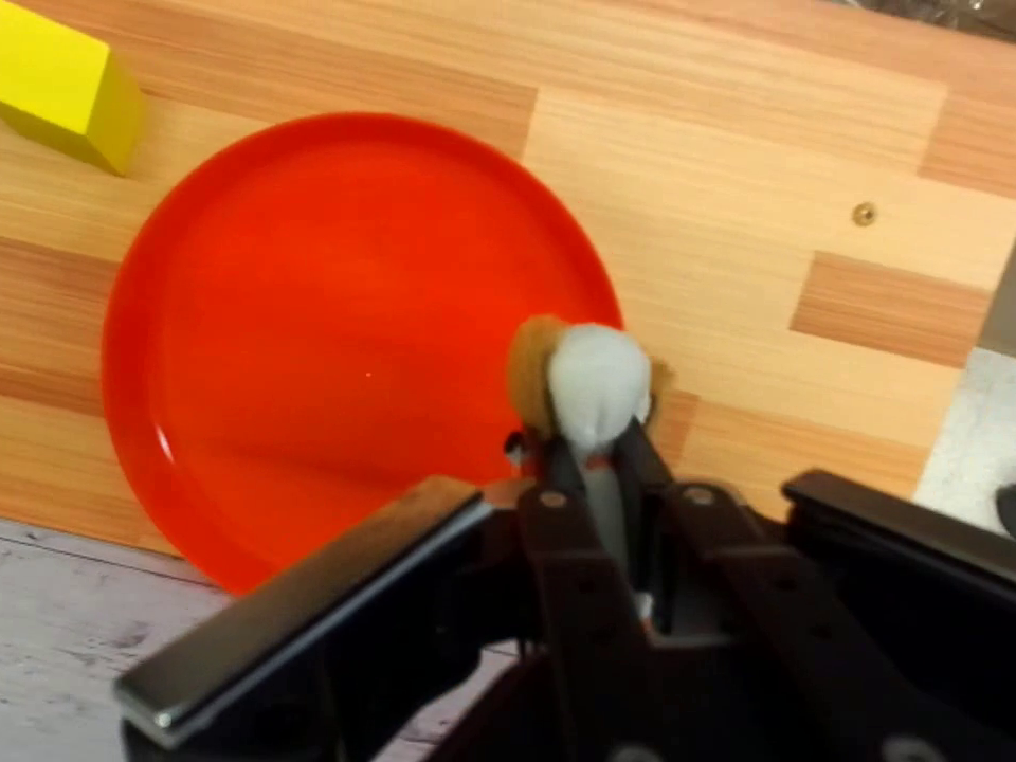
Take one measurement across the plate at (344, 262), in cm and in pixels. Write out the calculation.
Actual span: about 18.1 cm
Edges: (108, 425), (572, 219)
Span in the image = sqrt((572 - 108)^2 + (425 - 219)^2) = 508 px
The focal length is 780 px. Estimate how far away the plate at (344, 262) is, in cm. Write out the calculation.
Depth = focal length * actual span / span in the image = 780 * 18.1 / 508 = 27.8 cm
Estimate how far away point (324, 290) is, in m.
0.286
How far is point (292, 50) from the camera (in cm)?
27.2
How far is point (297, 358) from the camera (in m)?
0.292
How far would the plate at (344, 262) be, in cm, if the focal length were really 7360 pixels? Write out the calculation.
Depth = focal length * actual span / span in the image = 7360 * 18.1 / 508 = 262.2 cm
